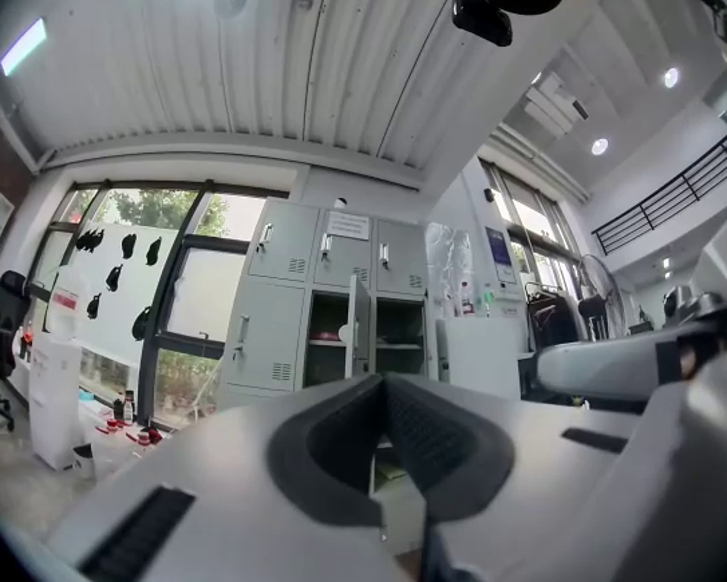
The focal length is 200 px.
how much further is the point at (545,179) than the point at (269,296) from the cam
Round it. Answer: 280 cm more distance.
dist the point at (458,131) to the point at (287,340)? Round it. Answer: About 185 cm apart.
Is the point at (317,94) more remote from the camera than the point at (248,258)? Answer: Yes.
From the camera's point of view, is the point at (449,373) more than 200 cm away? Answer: No.
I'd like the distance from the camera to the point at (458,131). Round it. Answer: It's roughly 122 cm from the lens.
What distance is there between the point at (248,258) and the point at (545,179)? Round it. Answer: Around 651 cm.
